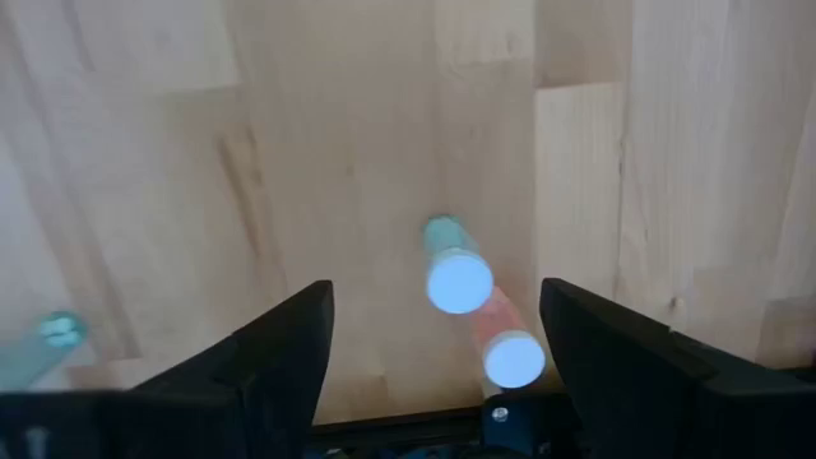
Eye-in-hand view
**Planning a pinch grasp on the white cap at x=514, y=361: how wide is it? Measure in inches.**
Approximately 1.0 inches

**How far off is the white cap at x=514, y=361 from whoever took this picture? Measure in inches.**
Approximately 7.0 inches

